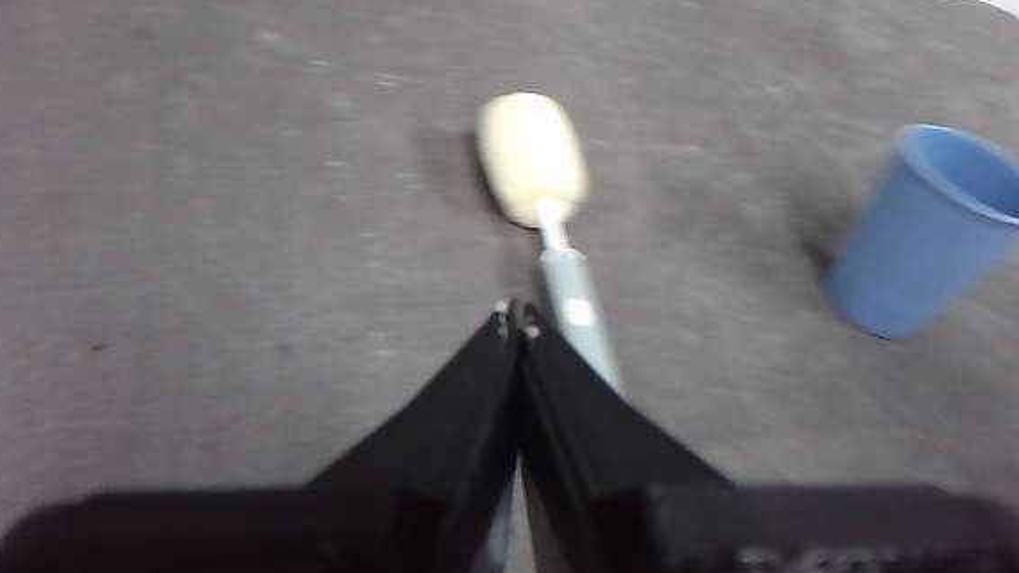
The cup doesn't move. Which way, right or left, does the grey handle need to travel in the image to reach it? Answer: Right.
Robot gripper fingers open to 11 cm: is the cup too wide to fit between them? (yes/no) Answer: No.
